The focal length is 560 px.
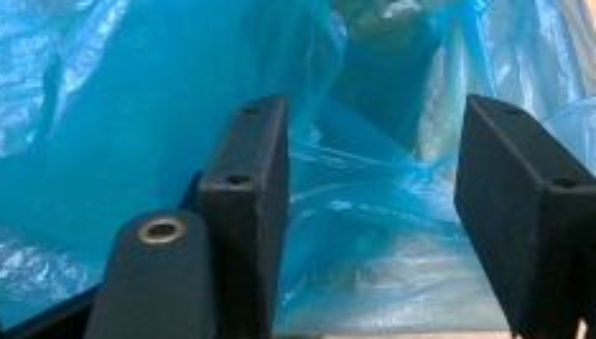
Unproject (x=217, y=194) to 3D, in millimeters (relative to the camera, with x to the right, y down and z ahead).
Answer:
(-10, 3, 73)

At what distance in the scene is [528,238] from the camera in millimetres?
75

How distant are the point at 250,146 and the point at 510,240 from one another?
40 millimetres

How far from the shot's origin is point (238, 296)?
0.255 ft

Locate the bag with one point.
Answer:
[75, 3]

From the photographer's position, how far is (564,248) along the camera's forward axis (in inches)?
2.88

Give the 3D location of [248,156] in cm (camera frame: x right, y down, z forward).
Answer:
(-0.7, -0.2, 8.0)

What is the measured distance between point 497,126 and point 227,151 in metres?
0.04

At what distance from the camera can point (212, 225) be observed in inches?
2.92

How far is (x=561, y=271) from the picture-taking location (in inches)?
2.93

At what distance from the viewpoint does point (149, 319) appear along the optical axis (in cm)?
5.7

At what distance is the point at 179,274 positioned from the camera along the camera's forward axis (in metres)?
0.06

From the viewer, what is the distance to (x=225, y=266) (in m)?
0.08
